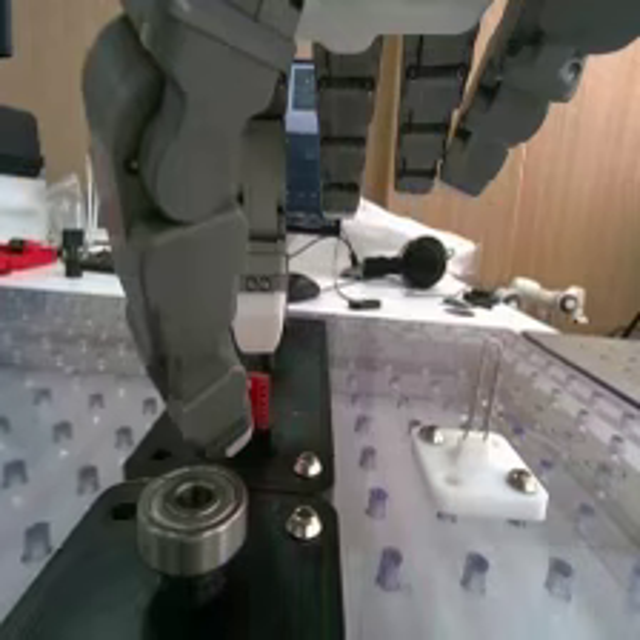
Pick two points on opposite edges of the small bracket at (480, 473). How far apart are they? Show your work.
Real size ~ 3.8 cm
Edge pixels: (421, 469), (534, 478)
Apparent size = sqrt((534 - 421)**2 + (478 - 469)**2) = 113 px
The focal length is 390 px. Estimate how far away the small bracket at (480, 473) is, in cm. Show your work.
Depth = focal length * real size / apparent size = 390 * 3.8 / 113 = 13.1 cm
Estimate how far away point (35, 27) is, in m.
2.54
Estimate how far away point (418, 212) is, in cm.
253.5
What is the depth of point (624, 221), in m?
2.64
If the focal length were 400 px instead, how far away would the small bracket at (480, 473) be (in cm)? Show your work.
Depth = focal length * real size / apparent size = 400 * 3.8 / 113 = 13.5 cm
